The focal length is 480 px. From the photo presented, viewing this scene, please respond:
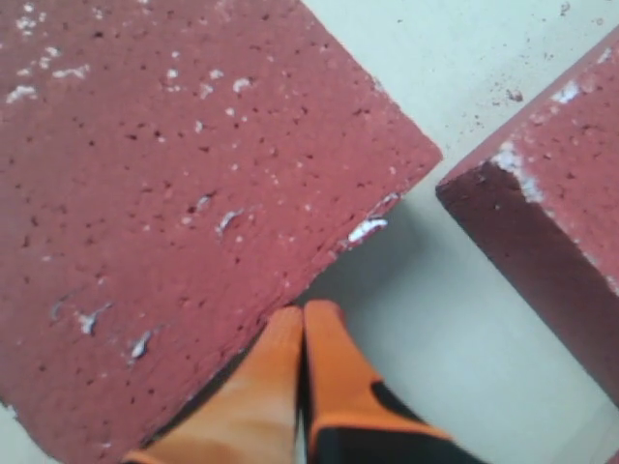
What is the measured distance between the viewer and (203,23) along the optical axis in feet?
0.412

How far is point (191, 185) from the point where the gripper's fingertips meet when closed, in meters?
0.048

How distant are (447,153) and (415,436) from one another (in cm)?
13.3

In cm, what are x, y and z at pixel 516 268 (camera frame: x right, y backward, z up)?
(7.1, -16.3, -1.9)

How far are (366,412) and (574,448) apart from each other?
0.454 feet

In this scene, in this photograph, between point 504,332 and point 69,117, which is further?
point 504,332

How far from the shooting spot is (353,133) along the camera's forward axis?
12.5 cm

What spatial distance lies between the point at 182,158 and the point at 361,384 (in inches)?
2.85

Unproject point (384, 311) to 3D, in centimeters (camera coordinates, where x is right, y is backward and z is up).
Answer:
(2.7, -17.0, -3.6)

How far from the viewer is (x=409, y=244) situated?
174mm

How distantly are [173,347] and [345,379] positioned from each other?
0.052m

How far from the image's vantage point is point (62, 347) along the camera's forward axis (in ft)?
0.373

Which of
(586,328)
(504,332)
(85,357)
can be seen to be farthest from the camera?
(504,332)

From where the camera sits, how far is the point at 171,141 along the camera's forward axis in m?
0.122

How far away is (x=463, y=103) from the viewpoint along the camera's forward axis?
0.609 feet

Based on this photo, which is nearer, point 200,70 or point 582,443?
point 200,70

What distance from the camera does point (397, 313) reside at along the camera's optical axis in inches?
6.69

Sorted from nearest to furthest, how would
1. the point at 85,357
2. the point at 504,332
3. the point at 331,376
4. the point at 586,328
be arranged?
the point at 331,376
the point at 85,357
the point at 586,328
the point at 504,332

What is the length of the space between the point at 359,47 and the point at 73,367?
143mm

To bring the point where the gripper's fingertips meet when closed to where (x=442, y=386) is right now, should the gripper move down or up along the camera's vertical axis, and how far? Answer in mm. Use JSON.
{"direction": "down", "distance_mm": 29}

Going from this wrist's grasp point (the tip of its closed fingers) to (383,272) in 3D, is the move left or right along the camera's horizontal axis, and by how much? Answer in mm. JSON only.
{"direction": "right", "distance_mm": 28}

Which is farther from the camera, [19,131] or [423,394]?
[423,394]

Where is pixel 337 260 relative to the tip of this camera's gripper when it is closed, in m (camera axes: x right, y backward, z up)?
(0.011, -0.051, 0.014)

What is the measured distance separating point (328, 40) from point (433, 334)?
106 mm

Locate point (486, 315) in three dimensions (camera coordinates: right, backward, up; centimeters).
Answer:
(6.4, -17.3, -3.7)

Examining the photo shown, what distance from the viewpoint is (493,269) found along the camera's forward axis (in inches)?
6.92

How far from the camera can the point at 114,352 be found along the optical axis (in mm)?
114
